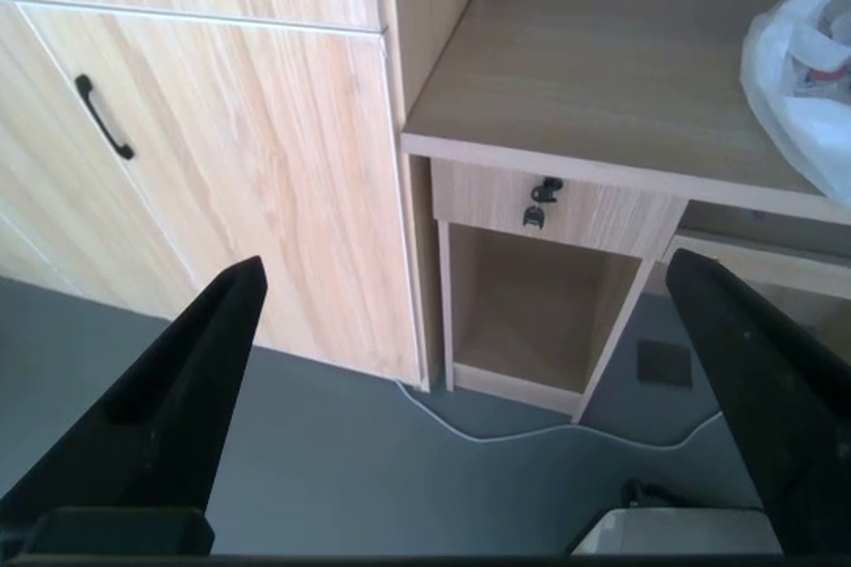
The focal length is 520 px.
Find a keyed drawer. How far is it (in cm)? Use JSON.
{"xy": [610, 219], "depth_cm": 59.2}
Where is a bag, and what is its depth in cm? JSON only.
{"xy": [848, 142], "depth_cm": 44.6}
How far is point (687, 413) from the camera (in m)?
1.076
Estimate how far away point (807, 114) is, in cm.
45.9
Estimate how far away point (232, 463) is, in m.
1.066
